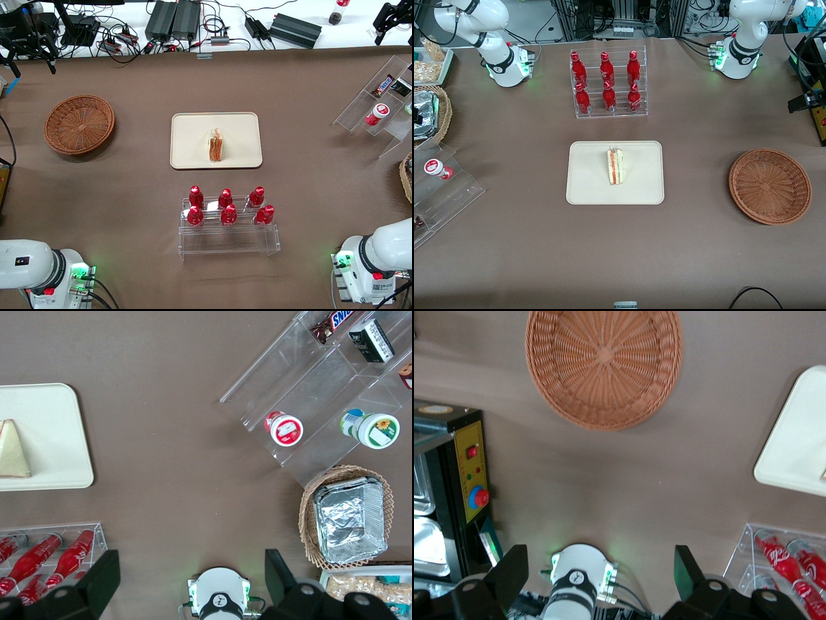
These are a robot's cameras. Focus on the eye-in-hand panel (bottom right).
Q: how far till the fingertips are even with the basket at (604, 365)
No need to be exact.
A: ~39 centimeters
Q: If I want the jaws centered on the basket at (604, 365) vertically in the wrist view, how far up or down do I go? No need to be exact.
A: 20 centimeters up
